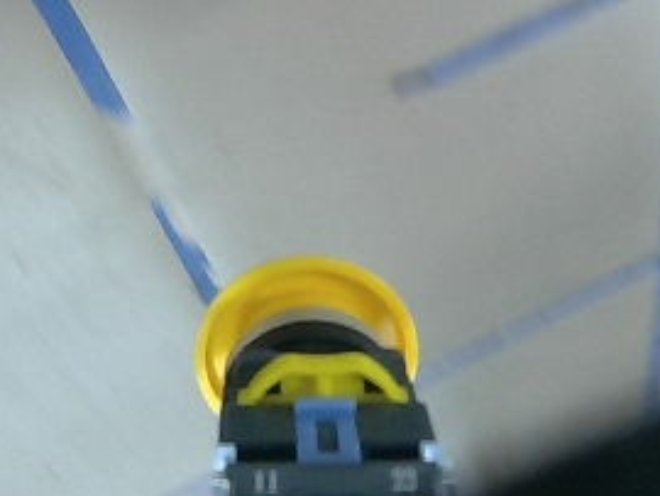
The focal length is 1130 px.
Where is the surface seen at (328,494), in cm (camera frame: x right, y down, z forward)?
(0.0, 3.0, 14.3)

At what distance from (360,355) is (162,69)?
26.2 cm

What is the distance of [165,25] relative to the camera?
398mm

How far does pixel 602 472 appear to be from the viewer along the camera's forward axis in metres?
0.130

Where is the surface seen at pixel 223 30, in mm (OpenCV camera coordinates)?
(-39, -80, 412)

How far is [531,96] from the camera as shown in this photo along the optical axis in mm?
521

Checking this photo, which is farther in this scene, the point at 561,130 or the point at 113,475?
the point at 113,475

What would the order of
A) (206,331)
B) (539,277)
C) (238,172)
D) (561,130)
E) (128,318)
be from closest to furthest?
(206,331)
(238,172)
(128,318)
(561,130)
(539,277)

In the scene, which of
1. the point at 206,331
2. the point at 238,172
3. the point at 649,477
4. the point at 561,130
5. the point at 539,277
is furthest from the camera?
the point at 539,277

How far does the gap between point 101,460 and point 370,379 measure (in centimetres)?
45.9

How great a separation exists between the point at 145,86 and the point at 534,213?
0.842 feet

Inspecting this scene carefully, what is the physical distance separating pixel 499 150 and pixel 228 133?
15.0 centimetres

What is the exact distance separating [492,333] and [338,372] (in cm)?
52.7

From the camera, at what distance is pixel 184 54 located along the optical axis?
0.413 m

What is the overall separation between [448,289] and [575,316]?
0.122 metres

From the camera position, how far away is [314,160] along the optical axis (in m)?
0.489

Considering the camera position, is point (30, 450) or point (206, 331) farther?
point (30, 450)

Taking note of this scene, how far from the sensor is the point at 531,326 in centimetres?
69.1

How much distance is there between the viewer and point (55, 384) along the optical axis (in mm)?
531

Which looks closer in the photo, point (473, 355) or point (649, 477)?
point (649, 477)

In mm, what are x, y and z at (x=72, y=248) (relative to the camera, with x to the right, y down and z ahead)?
(-107, 0, 464)

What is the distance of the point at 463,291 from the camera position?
0.634m

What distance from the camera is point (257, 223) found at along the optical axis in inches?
19.88
